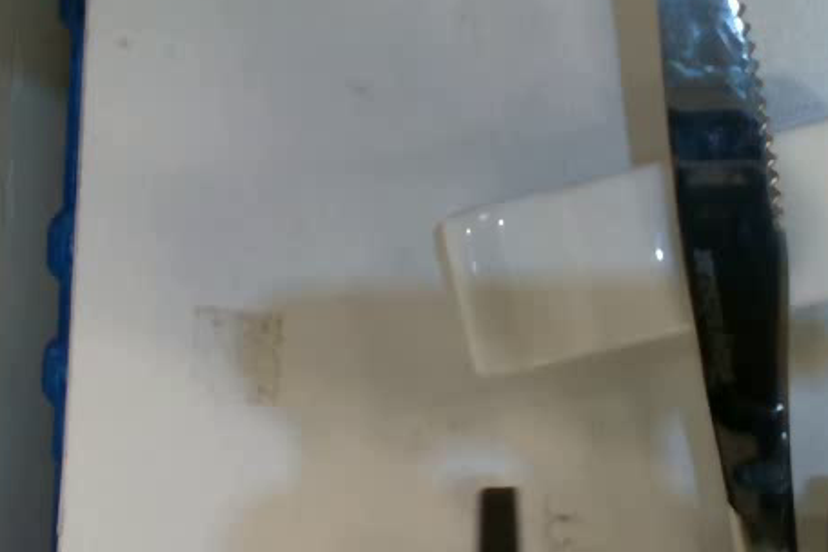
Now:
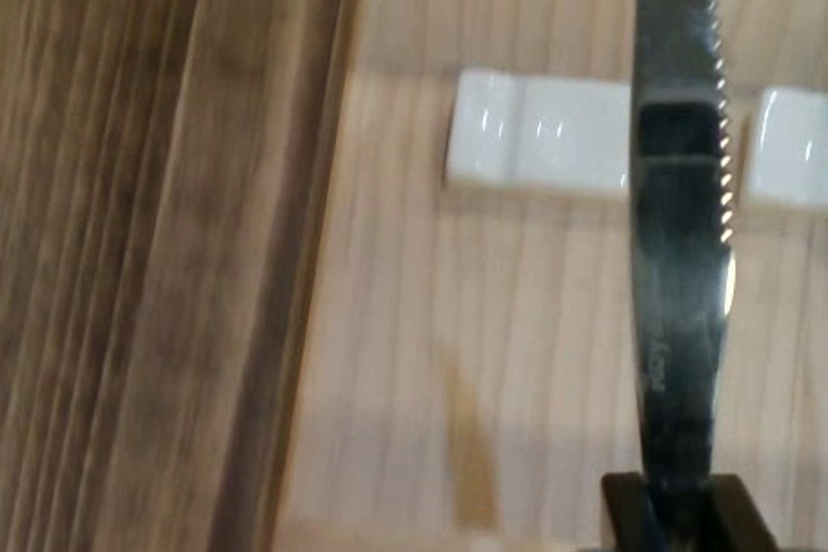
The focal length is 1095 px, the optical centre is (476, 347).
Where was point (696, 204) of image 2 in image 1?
moved
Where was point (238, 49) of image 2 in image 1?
out of view
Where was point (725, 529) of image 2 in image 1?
on the gripper
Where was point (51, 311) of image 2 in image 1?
out of view
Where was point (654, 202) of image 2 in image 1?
moved
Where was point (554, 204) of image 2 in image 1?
out of view
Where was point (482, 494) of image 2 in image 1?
out of view
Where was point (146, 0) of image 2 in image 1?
out of view
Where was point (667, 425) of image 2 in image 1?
moved
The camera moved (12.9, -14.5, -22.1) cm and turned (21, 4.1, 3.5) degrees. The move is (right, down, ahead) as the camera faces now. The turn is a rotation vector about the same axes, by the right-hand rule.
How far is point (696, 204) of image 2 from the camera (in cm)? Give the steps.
In image 1: it moved, so can't triangulate
Estimated depth ≈ 15.8 cm
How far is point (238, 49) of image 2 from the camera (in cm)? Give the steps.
In image 1: out of view, so can't triangulate
Estimated depth ≈ 35.6 cm
